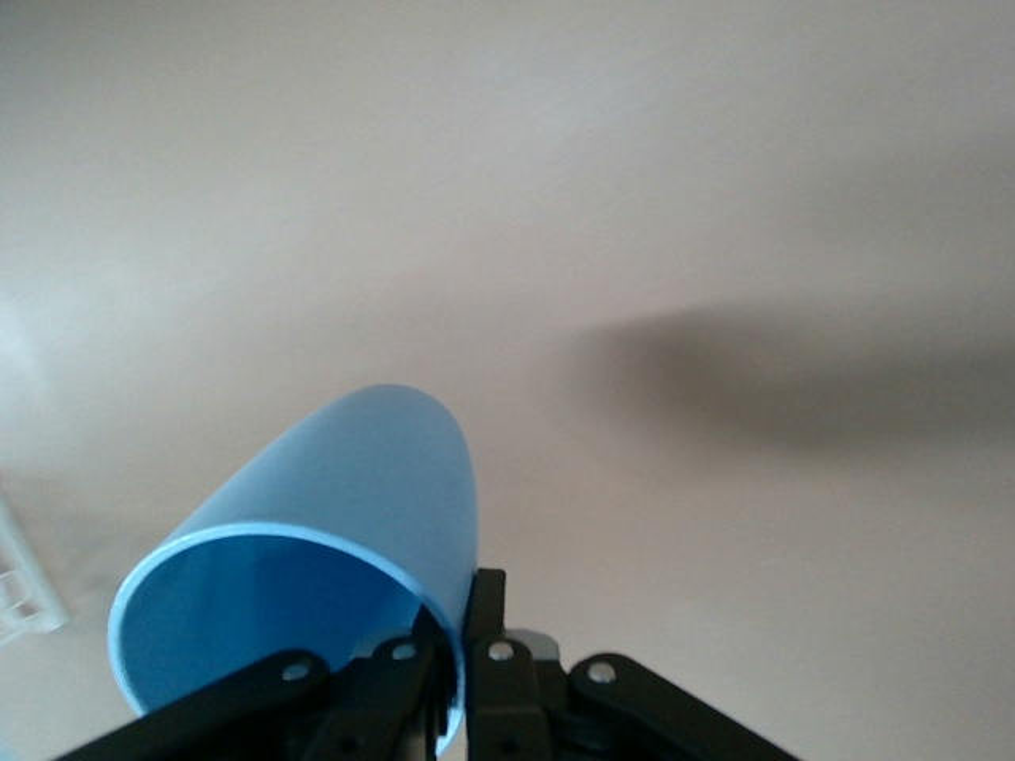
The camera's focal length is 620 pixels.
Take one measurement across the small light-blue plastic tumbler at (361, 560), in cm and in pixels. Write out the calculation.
Physical size ≈ 6.5 cm
Edges: (168, 537), (473, 574)
Size in pixels = √((473 - 168)² + (574 - 537)²) = 307 px
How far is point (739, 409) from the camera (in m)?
0.301
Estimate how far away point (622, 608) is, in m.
0.375
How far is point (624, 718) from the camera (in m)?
0.098
